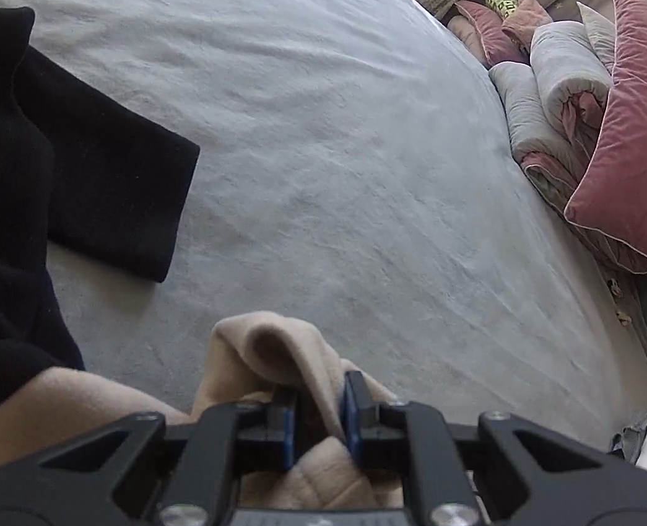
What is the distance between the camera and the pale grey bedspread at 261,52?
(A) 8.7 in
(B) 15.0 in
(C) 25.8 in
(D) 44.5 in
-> (B)
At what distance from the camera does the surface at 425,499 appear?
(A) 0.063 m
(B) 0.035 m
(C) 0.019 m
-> (A)
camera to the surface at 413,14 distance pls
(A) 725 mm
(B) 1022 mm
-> (B)
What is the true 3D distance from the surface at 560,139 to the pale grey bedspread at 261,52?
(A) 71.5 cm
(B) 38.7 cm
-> (A)
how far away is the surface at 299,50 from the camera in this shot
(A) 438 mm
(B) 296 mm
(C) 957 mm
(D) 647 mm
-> (A)
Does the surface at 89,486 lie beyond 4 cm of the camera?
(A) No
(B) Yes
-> (B)
